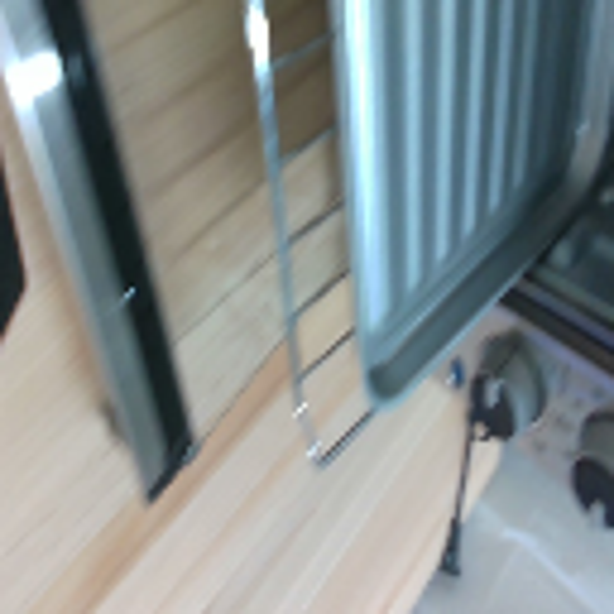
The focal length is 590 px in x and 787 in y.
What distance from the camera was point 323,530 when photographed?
47.7 centimetres

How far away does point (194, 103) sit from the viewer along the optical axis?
275mm

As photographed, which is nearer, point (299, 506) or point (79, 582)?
point (79, 582)

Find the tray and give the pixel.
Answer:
(462, 170)

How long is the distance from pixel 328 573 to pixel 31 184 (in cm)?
36.1

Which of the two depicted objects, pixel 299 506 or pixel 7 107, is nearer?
pixel 7 107

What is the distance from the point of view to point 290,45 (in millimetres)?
308

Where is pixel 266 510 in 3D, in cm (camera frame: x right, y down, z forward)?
(-2.9, 10.7, 41.1)

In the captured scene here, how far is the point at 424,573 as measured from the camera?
670 mm

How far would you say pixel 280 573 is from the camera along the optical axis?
44.6 centimetres

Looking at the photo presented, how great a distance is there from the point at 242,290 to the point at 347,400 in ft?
0.492

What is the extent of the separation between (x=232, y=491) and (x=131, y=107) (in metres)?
0.198

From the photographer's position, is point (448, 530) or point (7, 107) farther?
point (448, 530)

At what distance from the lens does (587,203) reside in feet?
1.131

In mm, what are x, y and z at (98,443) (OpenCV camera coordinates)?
(-102, 51, 291)

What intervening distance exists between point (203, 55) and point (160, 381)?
0.377 ft

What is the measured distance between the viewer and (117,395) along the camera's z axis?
26.8 cm

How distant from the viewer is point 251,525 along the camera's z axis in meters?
0.403
